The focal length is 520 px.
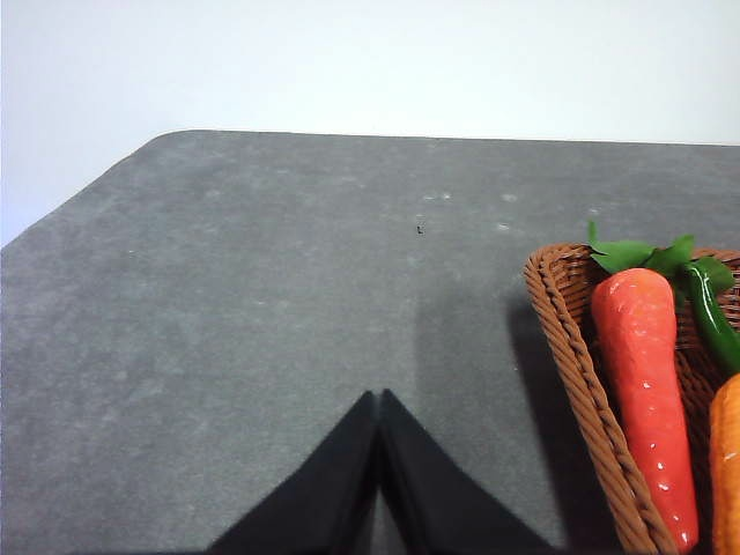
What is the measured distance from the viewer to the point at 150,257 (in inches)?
17.00

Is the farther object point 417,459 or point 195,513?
point 195,513

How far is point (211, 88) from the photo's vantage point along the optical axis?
701 mm

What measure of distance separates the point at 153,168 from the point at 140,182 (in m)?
0.05

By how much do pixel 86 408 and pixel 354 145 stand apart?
19.88 inches

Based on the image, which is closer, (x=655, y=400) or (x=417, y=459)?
(x=417, y=459)

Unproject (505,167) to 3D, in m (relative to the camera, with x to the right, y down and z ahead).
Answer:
(0.147, -0.134, 0.641)

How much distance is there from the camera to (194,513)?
0.24 meters

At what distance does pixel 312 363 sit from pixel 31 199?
693 millimetres

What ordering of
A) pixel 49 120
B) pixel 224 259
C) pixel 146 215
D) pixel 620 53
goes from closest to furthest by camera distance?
pixel 224 259 < pixel 146 215 < pixel 620 53 < pixel 49 120

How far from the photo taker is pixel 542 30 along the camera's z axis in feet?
2.13

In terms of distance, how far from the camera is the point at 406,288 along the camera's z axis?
15.78 inches

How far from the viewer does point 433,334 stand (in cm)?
35.3

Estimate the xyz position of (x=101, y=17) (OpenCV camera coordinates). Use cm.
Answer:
(-35.7, -32.6, 66.4)

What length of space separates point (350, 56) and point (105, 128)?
0.36 meters

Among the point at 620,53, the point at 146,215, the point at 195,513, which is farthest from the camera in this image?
the point at 620,53

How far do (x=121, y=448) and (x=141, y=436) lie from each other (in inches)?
0.40

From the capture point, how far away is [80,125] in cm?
73.5

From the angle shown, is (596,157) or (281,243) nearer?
(281,243)

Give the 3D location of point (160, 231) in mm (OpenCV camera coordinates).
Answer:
(-200, -40, 470)

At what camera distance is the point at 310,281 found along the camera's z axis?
406 millimetres

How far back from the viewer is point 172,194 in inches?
21.43

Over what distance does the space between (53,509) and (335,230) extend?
303mm
